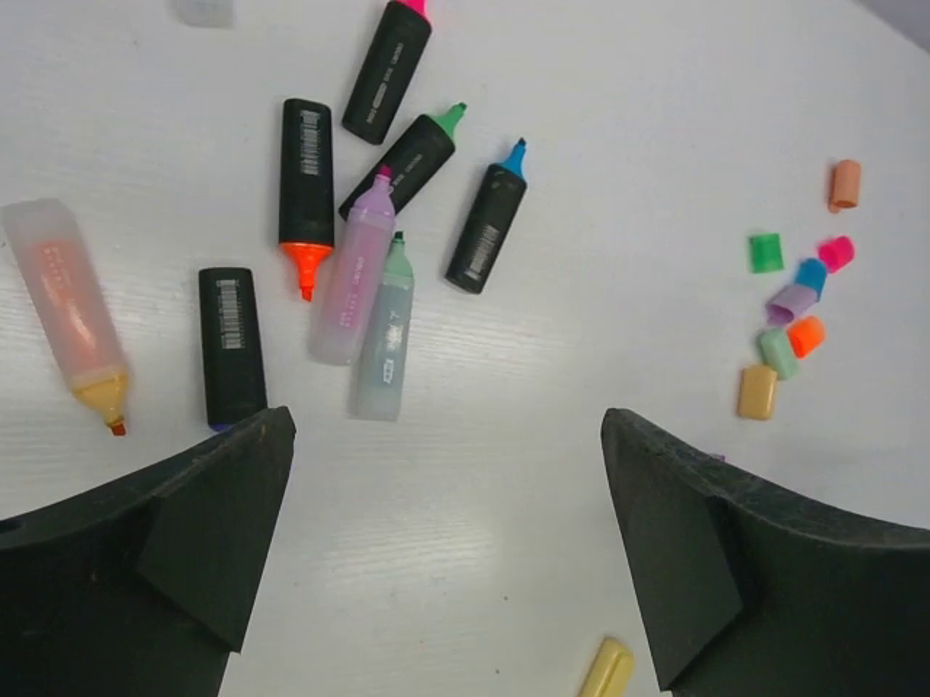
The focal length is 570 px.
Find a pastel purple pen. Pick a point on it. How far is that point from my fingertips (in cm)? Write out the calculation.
Where the fingertips would meet: pixel (446, 418), depth ≈ 14.9 cm
Pastel purple pen: pixel (364, 247), depth ≈ 28.3 cm
Ahead = object depth - fingertip depth = 28.3 - 14.9 = 13.4 cm
Right of the fingertips ≈ -4.6 cm
Down from the fingertips ≈ -7.0 cm
Straight-line distance = √(ahead² + right² + down²) = √(13.4² + (-4.6)² + (-7.0)²) = 15.8 cm
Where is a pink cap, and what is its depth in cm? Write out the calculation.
Position in the image: (837, 250)
Edges: (822, 262), (852, 242)
Span in the image = √((852 - 822)² + (262 - 242)²) = 36 px
Actual span ≈ 3.3 cm
Depth = focal length · actual span / span in the image = 570 · 3.3 / 36 = 52.2 cm
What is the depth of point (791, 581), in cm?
6.4
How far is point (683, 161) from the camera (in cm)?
42.2
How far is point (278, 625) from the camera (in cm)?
28.5
